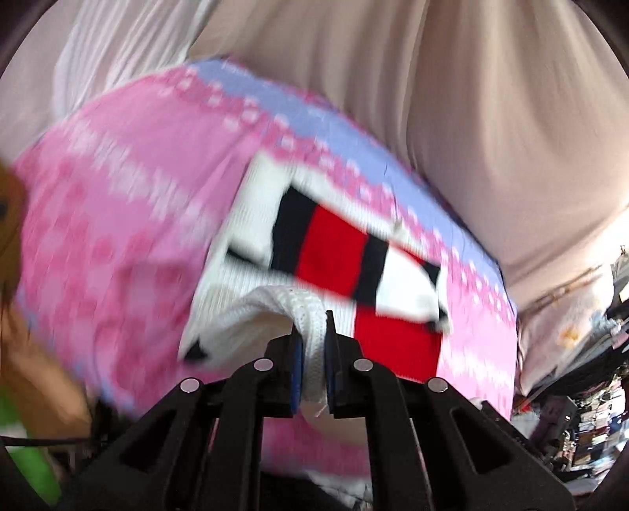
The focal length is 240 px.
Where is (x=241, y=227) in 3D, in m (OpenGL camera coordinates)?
(-0.097, 0.035, -0.306)

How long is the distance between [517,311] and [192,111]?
130.8 centimetres

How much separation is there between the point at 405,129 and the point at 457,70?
0.267 meters

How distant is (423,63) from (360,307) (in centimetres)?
58.7

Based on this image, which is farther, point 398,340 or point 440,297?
point 440,297

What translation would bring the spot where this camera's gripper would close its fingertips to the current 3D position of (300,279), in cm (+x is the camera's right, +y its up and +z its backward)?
(-1.9, 0.1, -19.2)

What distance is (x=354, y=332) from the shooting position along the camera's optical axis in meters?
0.330

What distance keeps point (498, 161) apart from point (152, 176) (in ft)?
2.452

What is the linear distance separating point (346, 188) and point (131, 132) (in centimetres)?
43.3

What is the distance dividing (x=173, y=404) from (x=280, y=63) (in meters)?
0.779

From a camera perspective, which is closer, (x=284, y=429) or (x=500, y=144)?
(x=284, y=429)

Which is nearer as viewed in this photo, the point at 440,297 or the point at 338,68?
the point at 440,297

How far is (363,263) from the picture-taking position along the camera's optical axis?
1.291 feet

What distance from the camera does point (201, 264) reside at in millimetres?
276

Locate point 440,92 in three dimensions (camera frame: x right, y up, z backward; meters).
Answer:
(0.309, 0.400, -0.439)

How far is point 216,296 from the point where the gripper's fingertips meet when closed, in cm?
16.6

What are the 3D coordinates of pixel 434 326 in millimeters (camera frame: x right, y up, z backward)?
(233, -140, -416)

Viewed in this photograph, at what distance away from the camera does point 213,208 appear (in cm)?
31.2

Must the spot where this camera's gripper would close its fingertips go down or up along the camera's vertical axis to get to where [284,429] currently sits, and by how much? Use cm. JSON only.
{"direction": "down", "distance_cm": 17.8}

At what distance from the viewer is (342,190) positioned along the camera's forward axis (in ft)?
1.555

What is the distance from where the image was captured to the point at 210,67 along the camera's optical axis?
0.443 m

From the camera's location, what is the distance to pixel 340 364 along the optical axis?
7.9 centimetres

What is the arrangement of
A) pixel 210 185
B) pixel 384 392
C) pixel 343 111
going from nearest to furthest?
1. pixel 384 392
2. pixel 210 185
3. pixel 343 111

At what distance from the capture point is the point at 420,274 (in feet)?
1.508

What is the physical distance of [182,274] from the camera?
25.9 centimetres

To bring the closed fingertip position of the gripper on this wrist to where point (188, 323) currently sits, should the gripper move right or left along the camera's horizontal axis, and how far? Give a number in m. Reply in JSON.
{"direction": "left", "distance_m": 0.133}

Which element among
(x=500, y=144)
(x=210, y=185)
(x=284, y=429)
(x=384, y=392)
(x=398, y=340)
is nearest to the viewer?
(x=384, y=392)
